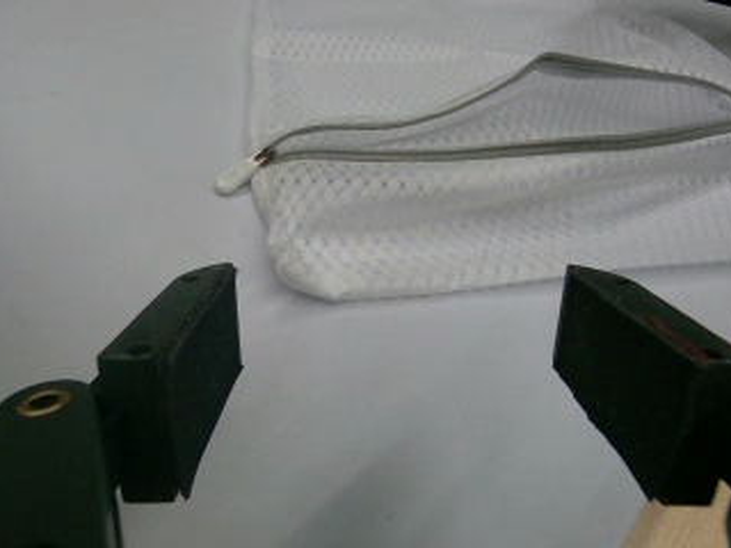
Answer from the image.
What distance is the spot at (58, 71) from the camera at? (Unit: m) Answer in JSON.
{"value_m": 0.276}
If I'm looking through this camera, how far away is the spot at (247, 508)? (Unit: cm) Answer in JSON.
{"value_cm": 13.0}
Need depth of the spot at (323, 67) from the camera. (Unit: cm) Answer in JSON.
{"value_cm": 29.3}
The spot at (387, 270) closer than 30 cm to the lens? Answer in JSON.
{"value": true}
